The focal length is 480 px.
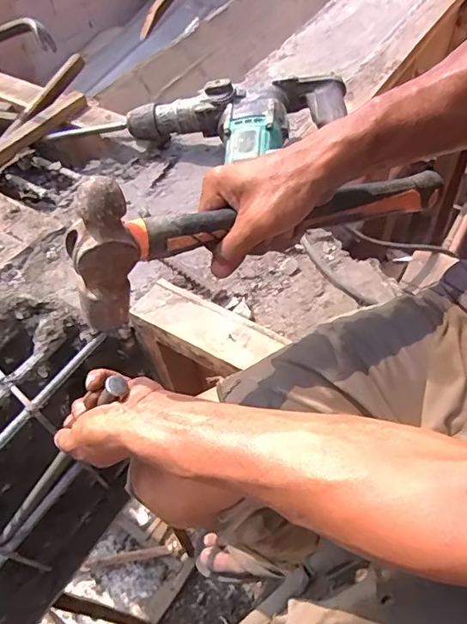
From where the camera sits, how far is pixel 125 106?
1103mm

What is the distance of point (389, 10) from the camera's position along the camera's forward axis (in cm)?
112.0

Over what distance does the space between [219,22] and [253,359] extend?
3.575 feet

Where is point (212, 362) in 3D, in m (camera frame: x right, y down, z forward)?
(-0.026, 0.062, 0.593)

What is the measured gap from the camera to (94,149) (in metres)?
0.89

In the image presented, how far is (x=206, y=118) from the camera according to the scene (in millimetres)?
774

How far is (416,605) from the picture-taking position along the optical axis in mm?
354

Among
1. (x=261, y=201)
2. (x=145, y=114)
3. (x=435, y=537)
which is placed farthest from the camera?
(x=145, y=114)

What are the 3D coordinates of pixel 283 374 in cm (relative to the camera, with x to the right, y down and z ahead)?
(4.7, 5.8, 45.0)

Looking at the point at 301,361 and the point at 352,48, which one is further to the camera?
the point at 352,48

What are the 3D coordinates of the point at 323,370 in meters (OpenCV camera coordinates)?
(0.081, 0.053, 0.438)

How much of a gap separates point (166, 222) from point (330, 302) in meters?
0.34

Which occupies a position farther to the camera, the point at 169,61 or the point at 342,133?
the point at 169,61

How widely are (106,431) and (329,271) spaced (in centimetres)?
40.0

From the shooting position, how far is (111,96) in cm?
106.6

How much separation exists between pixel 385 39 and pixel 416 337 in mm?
839

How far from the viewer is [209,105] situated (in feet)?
2.53

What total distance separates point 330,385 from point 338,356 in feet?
0.09

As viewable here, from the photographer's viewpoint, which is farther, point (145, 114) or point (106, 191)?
point (145, 114)

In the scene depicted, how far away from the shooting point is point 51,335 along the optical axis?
649mm

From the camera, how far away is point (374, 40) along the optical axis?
1035 mm

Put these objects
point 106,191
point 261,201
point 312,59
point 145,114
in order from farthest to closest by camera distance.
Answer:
point 312,59 > point 145,114 > point 261,201 > point 106,191

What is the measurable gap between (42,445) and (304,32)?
3.297 ft
